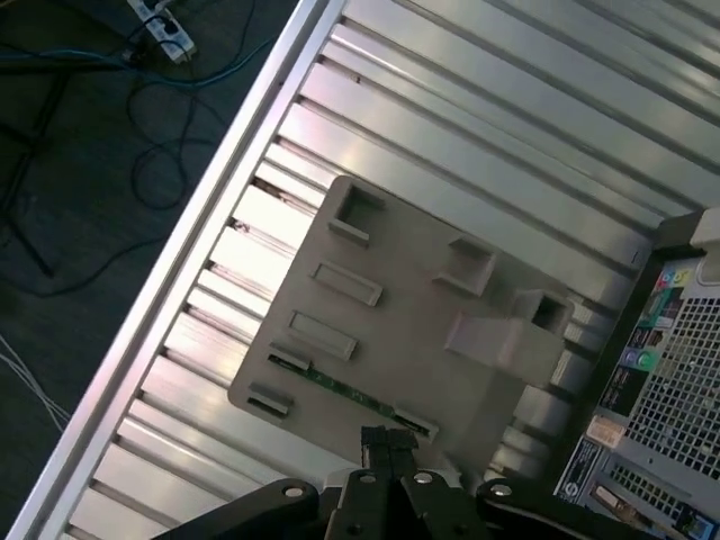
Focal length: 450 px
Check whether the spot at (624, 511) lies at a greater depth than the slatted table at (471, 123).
no
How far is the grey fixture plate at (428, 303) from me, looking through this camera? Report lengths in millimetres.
364
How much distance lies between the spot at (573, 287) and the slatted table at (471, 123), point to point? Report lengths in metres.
0.164
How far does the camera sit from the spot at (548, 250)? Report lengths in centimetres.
37.7
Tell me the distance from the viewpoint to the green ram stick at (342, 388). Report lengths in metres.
0.357
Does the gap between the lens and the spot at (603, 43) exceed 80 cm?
no
